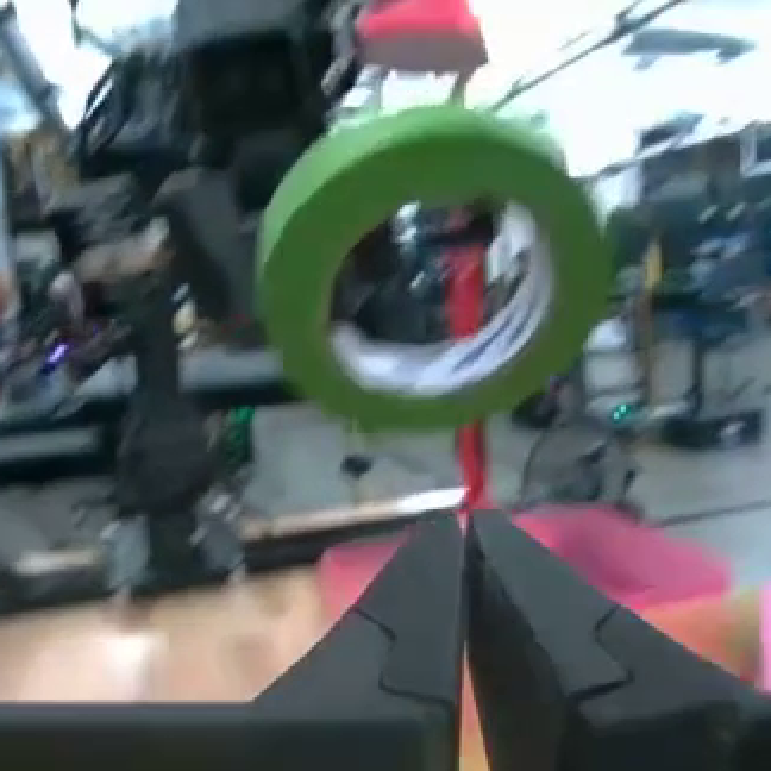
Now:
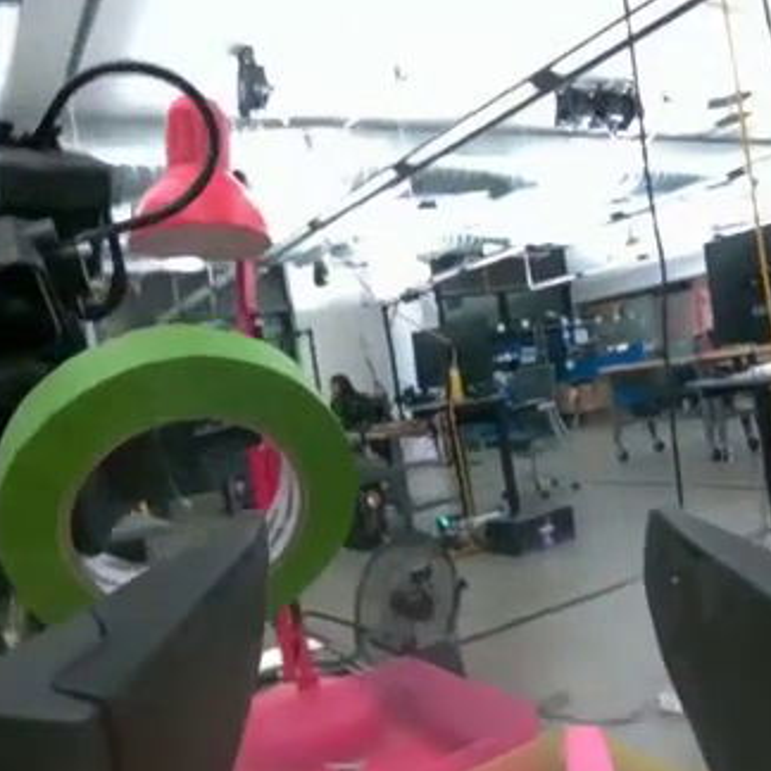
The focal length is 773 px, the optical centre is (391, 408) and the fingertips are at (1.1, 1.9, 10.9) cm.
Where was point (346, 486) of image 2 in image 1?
[594, 283]
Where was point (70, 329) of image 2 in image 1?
[315, 108]
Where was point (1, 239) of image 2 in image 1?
[264, 0]
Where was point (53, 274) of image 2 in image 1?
[307, 46]
